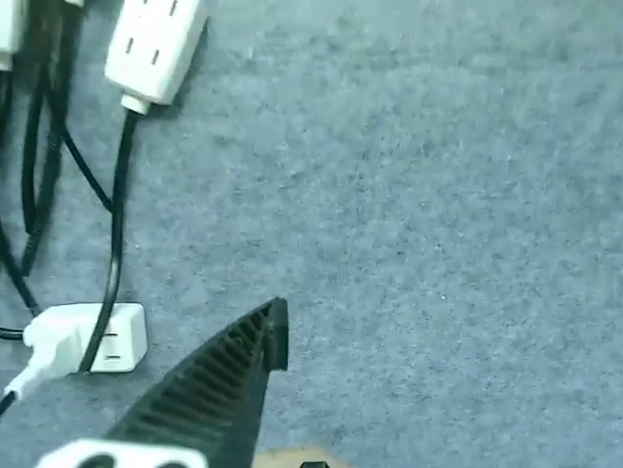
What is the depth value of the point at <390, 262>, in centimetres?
23.1 cm from the camera.
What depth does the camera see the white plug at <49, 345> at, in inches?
About 8.0 in.
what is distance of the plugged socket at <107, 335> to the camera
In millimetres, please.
217 mm or so.
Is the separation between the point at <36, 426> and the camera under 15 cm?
Nope.
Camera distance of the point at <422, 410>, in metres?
Around 0.244 m.
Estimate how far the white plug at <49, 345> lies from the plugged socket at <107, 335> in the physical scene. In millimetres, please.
Just about 25 mm.
